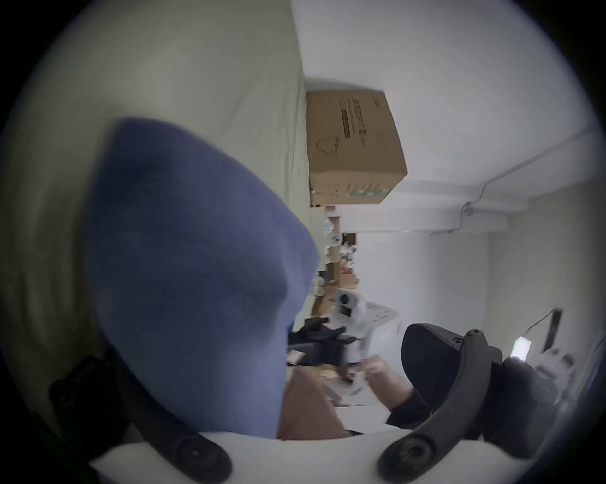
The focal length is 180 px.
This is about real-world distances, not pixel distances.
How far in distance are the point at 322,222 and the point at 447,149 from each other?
65.58 inches

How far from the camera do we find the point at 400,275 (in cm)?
304.4

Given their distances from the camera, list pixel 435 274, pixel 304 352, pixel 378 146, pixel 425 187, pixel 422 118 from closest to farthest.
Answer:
pixel 304 352, pixel 378 146, pixel 422 118, pixel 425 187, pixel 435 274

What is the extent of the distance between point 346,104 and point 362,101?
4.08 inches

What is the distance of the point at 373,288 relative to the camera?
10.126 feet

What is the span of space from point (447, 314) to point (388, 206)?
264.9 centimetres

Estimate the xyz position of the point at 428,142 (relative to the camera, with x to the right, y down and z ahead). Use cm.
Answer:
(116.2, -93.1, 122.6)

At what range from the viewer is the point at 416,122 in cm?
101.2

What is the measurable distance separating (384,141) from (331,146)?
0.280m

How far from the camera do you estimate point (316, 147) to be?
78.3 centimetres

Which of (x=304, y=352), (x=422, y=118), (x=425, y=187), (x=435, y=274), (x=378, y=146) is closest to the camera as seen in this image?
(x=304, y=352)

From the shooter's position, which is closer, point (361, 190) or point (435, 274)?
point (361, 190)

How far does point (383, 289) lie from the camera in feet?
10.043

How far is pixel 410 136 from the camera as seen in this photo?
47.52 inches

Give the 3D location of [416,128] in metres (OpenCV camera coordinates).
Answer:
(0.923, -0.936, 1.078)

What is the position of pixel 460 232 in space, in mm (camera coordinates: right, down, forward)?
(3386, -232, 2891)

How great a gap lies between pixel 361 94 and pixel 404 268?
3.079 m

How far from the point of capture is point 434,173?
1813 millimetres

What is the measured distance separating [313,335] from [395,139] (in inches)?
37.92

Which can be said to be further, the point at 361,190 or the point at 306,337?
the point at 361,190

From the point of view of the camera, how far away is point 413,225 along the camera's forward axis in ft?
9.646

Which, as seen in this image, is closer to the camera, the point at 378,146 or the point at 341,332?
the point at 341,332

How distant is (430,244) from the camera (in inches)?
118.30
